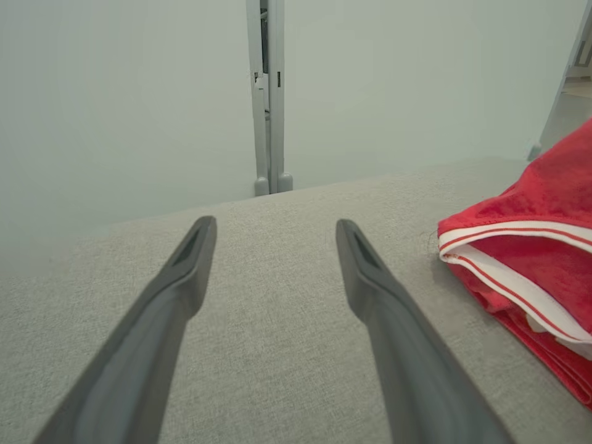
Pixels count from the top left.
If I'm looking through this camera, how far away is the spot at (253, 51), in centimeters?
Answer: 65.8 centimetres
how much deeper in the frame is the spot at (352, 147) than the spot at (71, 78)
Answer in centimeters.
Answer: 34.1 centimetres
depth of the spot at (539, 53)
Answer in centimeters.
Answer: 94.9 centimetres
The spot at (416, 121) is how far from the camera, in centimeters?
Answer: 91.4 centimetres
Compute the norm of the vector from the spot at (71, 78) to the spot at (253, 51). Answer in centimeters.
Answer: 38.5 centimetres
